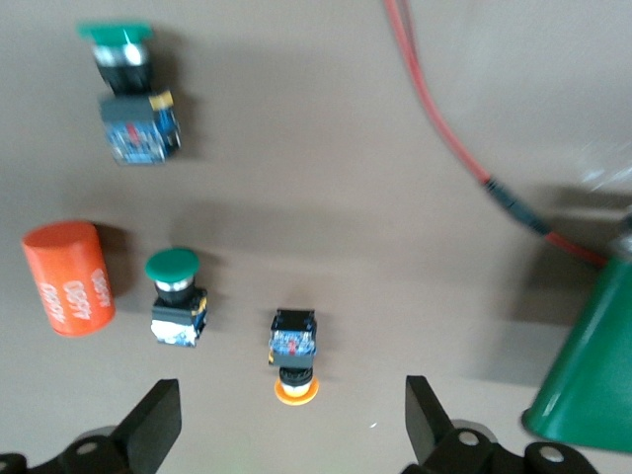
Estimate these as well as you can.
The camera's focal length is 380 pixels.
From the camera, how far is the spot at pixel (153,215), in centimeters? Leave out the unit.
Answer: 29.1
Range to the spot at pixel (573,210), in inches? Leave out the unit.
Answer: 10.2
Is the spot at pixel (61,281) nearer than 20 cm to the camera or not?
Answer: no
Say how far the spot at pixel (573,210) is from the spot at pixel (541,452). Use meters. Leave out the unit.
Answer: 0.214
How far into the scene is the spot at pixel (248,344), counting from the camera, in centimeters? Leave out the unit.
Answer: 34.7
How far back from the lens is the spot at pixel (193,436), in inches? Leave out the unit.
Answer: 16.6
